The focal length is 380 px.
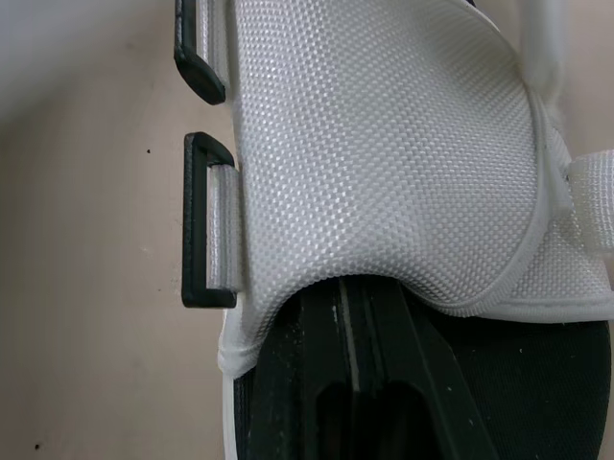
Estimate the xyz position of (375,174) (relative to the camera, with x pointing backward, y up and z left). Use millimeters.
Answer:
(-69, 10, -12)

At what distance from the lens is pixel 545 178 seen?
0.09 meters

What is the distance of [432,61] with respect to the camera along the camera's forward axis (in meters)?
0.09

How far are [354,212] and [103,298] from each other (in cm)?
8.0

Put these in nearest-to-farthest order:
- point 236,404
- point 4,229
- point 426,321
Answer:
1. point 426,321
2. point 236,404
3. point 4,229

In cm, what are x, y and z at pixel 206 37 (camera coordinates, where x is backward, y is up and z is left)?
(-8.2, 4.3, 2.3)

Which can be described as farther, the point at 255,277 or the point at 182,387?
the point at 182,387

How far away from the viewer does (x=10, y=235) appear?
11.3cm

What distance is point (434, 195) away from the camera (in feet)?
0.24

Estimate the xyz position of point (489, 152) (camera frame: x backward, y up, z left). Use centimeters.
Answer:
(-8.6, 1.8, -4.2)

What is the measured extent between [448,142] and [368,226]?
0.03 m

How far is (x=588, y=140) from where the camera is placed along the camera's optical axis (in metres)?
0.13

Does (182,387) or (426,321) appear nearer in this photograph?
(426,321)

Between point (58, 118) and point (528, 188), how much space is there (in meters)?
0.15

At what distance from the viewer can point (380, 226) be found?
65 mm

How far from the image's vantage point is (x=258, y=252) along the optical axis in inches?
2.84

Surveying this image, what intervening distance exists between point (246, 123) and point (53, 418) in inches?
3.38

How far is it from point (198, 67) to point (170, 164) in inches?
2.14

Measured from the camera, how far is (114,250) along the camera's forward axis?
0.365 feet

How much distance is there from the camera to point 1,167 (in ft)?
0.41

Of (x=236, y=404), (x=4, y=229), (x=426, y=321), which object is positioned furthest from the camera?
(x=4, y=229)

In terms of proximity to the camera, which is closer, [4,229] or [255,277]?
[255,277]

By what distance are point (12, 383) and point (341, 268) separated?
0.303ft
